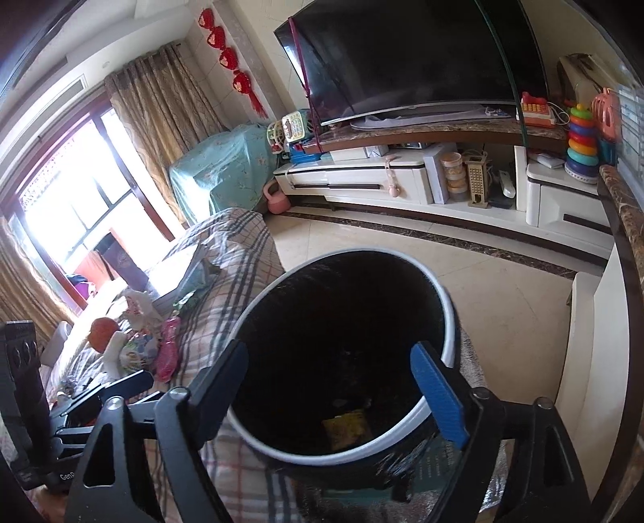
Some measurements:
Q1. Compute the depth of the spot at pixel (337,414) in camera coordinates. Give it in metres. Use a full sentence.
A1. The spot at pixel (337,414) lies at roughly 0.25 m from the camera.

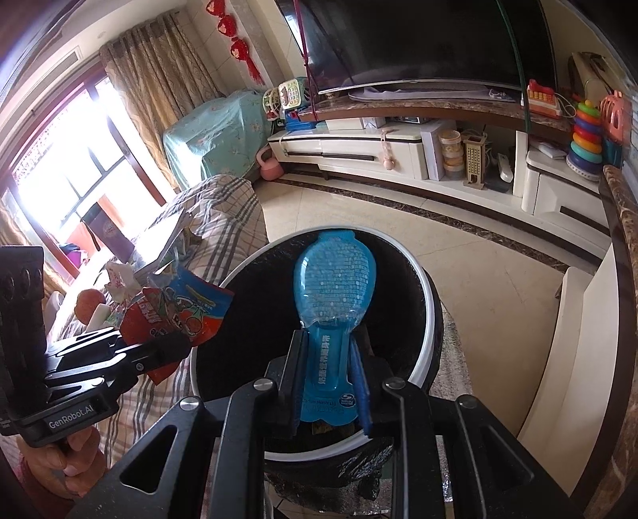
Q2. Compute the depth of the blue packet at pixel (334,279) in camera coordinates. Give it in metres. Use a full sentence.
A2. The blue packet at pixel (334,279) lies at roughly 0.13 m from the camera.

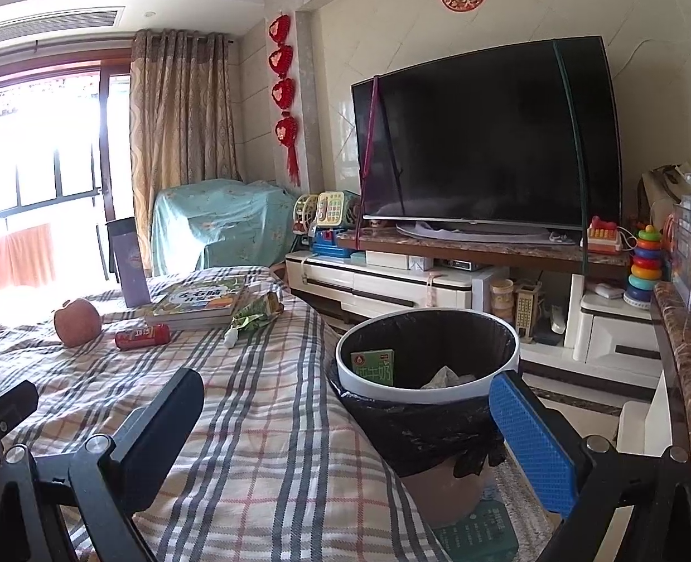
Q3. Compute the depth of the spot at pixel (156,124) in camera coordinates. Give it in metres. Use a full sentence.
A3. The spot at pixel (156,124) lies at roughly 2.19 m from the camera.

